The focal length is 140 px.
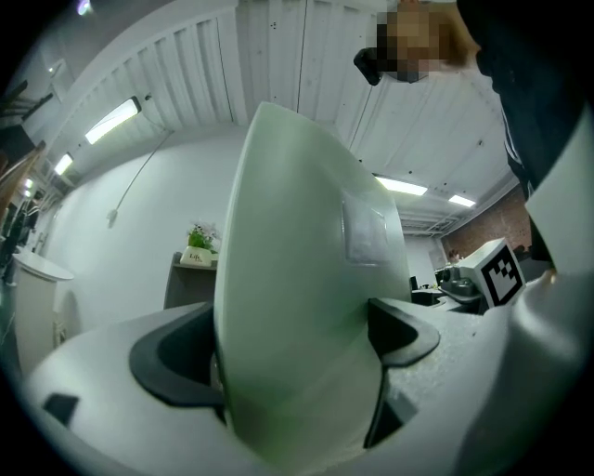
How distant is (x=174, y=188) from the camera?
81.0 centimetres

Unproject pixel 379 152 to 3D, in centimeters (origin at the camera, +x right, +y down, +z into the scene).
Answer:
(131.9, -134.3, 186.2)

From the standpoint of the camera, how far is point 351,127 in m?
1.534

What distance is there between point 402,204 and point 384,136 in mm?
2260

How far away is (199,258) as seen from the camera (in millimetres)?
506

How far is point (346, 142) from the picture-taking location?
1.757m

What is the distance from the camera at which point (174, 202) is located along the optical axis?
76.0 cm

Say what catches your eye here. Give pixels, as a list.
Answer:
- clear label (363, 229)

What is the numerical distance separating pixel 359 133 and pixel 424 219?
4297mm

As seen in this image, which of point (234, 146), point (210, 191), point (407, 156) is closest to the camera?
point (210, 191)

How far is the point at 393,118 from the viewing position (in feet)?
4.338

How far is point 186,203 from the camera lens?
759 millimetres

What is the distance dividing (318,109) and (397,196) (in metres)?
2.708

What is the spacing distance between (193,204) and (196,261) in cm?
46.3

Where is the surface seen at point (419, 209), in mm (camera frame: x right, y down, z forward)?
(3618, -765, 3303)

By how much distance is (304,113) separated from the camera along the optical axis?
1359mm

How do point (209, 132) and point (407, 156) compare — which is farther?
point (407, 156)

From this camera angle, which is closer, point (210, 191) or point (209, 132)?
point (210, 191)
